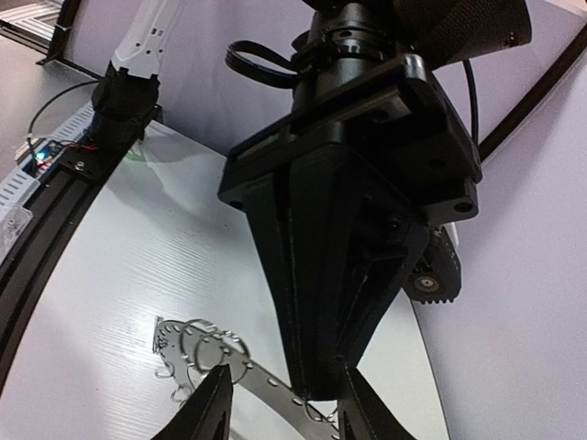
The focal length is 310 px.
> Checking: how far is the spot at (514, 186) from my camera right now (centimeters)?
It's about 61.8 centimeters away.
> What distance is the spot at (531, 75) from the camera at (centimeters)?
Its depth is about 60.0 centimeters.
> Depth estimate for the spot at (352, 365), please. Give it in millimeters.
Close to 100 millimeters.
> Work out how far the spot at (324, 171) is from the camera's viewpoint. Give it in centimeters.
Maybe 9.0 centimeters.
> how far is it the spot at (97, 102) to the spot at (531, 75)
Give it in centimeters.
They're about 98.2 centimeters apart.
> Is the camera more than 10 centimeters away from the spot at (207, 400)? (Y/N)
N
